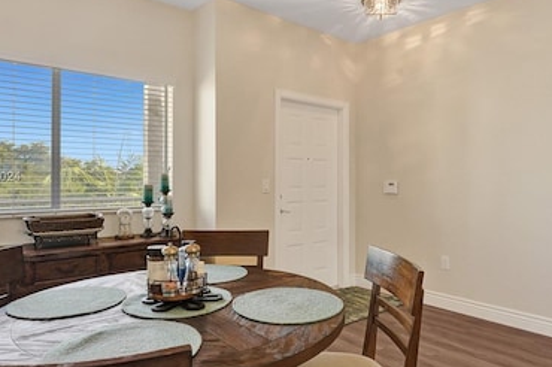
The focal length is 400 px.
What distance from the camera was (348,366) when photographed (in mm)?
1497

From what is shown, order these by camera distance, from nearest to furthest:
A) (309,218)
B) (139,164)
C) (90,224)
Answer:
(90,224) < (139,164) < (309,218)

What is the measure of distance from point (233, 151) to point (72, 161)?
4.02ft

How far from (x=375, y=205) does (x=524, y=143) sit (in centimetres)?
162

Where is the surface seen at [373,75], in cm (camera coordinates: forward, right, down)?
(426, 108, -118)

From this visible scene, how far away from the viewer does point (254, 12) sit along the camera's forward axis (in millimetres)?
3591

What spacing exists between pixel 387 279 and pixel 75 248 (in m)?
2.16

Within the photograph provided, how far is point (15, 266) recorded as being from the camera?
1.71m

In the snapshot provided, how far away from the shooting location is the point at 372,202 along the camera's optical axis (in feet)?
14.1

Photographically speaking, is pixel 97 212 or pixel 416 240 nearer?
pixel 97 212

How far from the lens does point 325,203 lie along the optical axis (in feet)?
14.1

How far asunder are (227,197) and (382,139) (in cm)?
180

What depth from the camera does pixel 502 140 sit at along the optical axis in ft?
10.4

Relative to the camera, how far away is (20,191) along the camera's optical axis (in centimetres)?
295

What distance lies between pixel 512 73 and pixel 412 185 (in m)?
1.33

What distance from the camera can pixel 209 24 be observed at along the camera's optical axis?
345 cm

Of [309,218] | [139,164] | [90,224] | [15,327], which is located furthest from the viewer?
[309,218]

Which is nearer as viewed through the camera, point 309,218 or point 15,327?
point 15,327

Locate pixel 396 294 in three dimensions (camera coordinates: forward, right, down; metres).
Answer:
(1.43, 0.44, 0.40)

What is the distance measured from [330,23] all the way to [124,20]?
6.05 feet

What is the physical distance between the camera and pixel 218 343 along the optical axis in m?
1.14

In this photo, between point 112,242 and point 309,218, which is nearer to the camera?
point 112,242

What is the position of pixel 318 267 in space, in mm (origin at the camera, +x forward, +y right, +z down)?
(4221, 469, 890)
